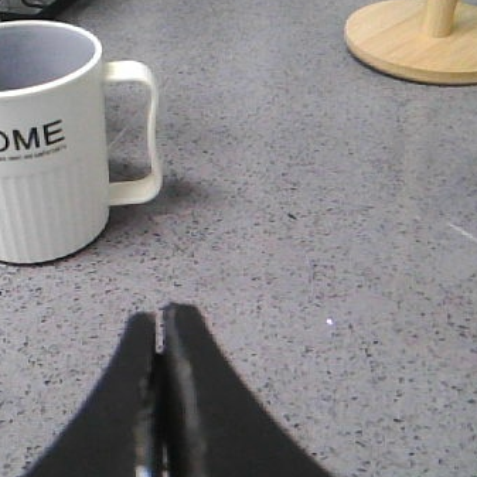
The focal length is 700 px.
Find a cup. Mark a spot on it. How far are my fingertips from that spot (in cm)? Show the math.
Where the fingertips would meet: pixel (169, 361), depth ≈ 11.7 cm
Cup: pixel (50, 204), depth ≈ 32.3 cm
Ahead = object depth − fingertip depth = 32.3 − 11.7 = 20.6 cm
Right of the fingertips ≈ -5.0 cm
Down from the fingertips ≈ -1.6 cm
Straight-line distance = √(ahead² + right² + down²) = √(20.6² + (-5.0)² + (-1.6)²) = 21.3 cm
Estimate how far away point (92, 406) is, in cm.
8.4
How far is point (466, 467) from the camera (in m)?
0.243
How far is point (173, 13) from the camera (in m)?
0.619
